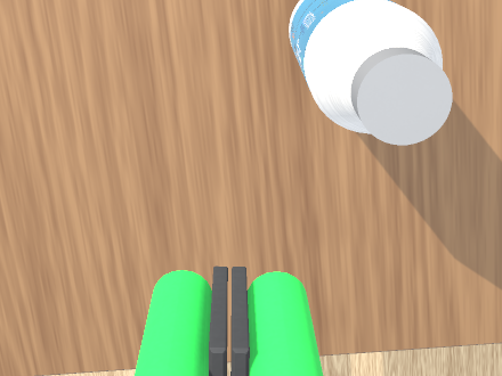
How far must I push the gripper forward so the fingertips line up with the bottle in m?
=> Roughly 0.109 meters ahead of the tips.
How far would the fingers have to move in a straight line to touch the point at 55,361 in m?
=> Approximately 0.354 meters.
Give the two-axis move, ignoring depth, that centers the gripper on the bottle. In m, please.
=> 0.045 meters right and 0.025 meters up, roughly.
